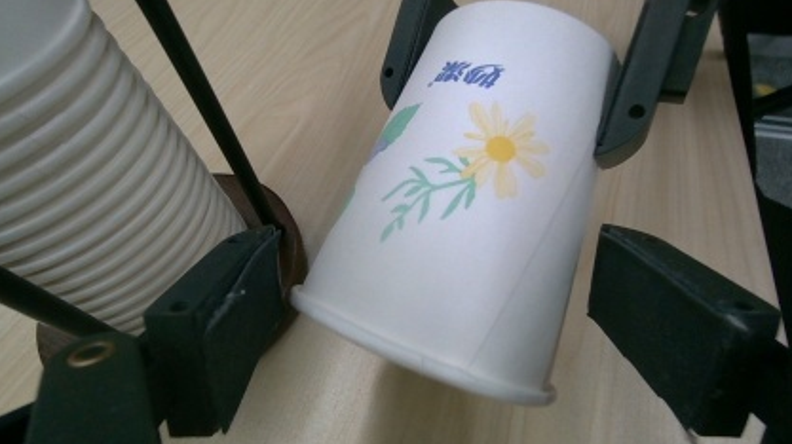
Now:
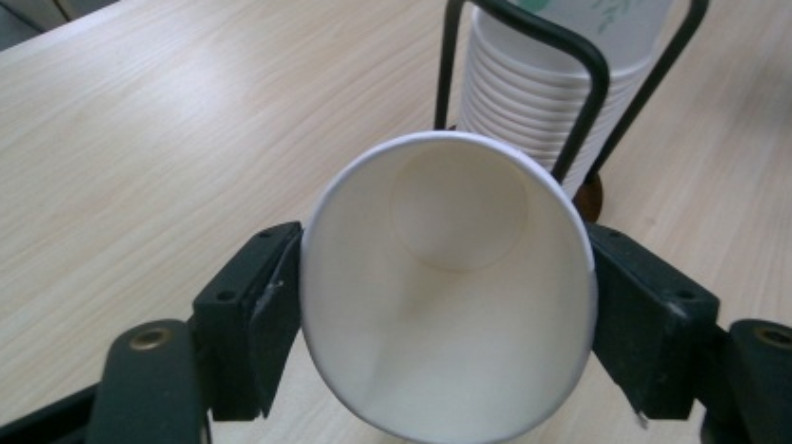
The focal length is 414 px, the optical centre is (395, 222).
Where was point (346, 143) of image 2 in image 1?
out of view
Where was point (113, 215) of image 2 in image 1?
out of view
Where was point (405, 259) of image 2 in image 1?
out of view
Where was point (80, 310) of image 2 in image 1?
out of view
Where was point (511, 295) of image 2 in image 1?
out of view
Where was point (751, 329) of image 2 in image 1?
on the gripper
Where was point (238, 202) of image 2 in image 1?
out of view
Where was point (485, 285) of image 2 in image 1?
out of view
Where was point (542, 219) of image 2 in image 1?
out of view
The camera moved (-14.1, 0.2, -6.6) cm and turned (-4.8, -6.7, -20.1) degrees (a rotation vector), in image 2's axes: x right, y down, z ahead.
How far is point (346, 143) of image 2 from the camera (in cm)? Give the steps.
Match in image 1: out of view, so can't triangulate
Estimated depth ~ 27.3 cm
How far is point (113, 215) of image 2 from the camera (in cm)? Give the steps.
Match in image 1: out of view, so can't triangulate
Estimated depth ~ 23.8 cm
